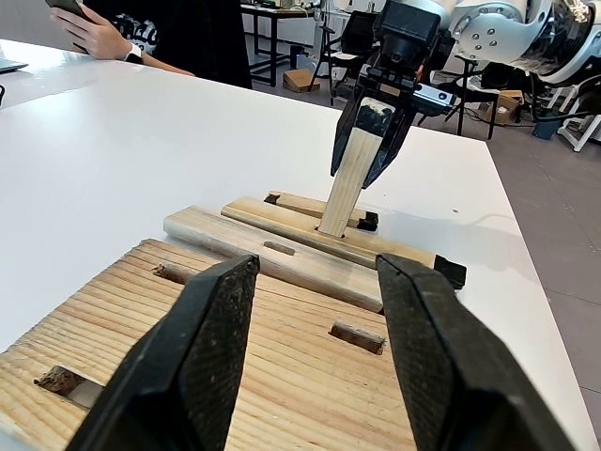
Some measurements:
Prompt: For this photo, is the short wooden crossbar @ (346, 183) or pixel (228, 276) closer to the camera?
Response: pixel (228, 276)

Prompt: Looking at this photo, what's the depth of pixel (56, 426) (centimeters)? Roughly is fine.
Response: 13

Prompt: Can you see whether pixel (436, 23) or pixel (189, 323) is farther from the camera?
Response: pixel (436, 23)

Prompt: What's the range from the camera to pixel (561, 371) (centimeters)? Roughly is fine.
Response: 22

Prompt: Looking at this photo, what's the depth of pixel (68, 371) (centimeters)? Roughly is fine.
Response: 16

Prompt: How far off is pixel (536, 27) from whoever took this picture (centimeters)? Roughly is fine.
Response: 24

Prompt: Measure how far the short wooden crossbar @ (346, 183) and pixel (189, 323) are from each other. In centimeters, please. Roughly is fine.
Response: 21

